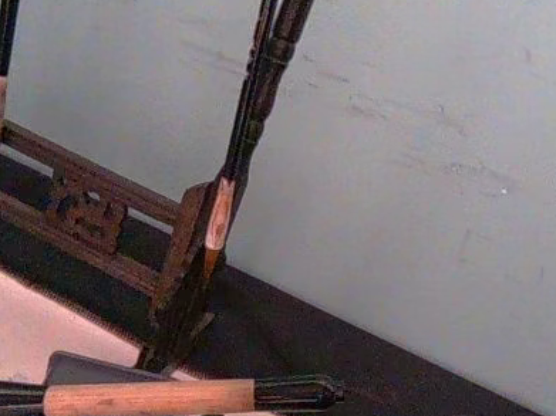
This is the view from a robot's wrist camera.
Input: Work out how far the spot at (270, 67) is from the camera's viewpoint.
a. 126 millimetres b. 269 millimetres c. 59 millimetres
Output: b
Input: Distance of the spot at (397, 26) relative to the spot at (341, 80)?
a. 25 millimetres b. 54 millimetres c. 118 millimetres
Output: b
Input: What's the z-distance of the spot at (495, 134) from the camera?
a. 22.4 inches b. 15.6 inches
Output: b
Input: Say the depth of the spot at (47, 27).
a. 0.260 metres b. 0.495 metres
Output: b
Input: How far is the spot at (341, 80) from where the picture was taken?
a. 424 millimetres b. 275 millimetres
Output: a
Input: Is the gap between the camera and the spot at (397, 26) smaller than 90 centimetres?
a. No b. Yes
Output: b
